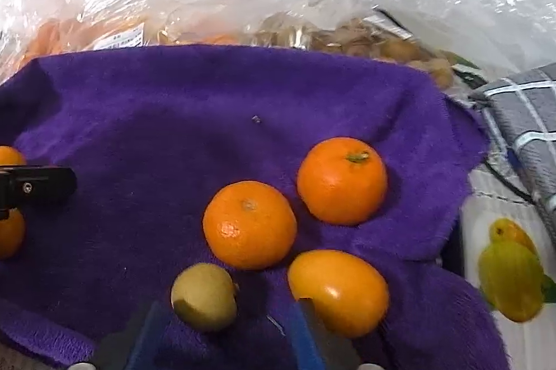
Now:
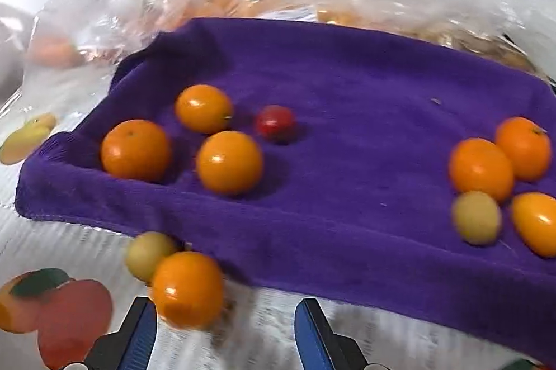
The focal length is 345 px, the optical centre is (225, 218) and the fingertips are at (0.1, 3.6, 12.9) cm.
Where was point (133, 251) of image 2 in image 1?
out of view
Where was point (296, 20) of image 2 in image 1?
[120, 46]
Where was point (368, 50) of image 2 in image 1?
[190, 68]
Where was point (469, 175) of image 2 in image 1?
[216, 237]
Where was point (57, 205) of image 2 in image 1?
out of view
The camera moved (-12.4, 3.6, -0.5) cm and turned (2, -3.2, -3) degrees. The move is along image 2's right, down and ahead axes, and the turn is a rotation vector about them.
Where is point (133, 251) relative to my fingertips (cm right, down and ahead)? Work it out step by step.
Match in image 1: out of view, so can't triangulate
Depth ≈ 15.3 cm
Right of the camera = (x - centre x) · depth / focal length = (133 - 225) · 15.3 / 345 = -4.1 cm
Down from the camera = (y - centre y) · depth / focal length = (251 - 218) · 15.3 / 345 = 1.5 cm
From the fingertips = (right, down, depth) - fingertips = (-4.1, 1.5, 15.3) - (0.1, 3.6, 12.9) = (-4.2, -2.1, 2.4) cm
If I closed now, would that point be between the fingertips? no
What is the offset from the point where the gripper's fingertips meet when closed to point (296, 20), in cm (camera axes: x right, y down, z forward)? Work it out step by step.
Match in image 1: (120, 46)
Lens distortion: too large to triangulate
Depth ≈ 26.4 cm
Right of the camera ≈ 6.3 cm
Down from the camera ≈ -17.5 cm
From the fingertips = (right, down, depth) - fingertips = (6.3, -17.5, 26.4) - (0.1, 3.6, 12.9) = (6.2, -21.1, 13.5) cm
If I closed now, would that point be between the fingertips? no
